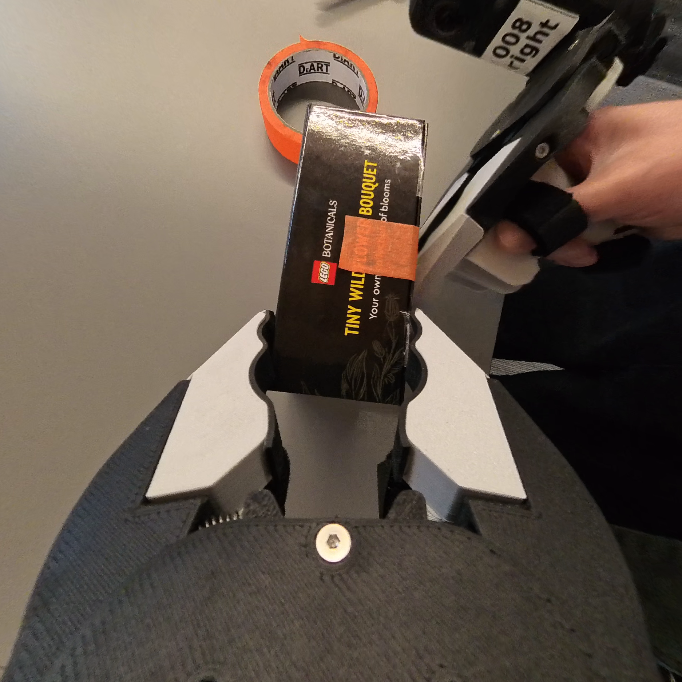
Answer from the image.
Looking at this photo, what's the depth of point x=465, y=50? Roughly is fine.
166mm.

Looking at this photo, what's the depth of the black cardboard box at x=356, y=253? Roughly is fine.
127mm.

Looking at this photo, what's the depth of the grey table at x=106, y=217? Roughly is fine.
237mm.

Looking at this photo, what's the depth of point x=428, y=442? Roughly is fine.
71mm.

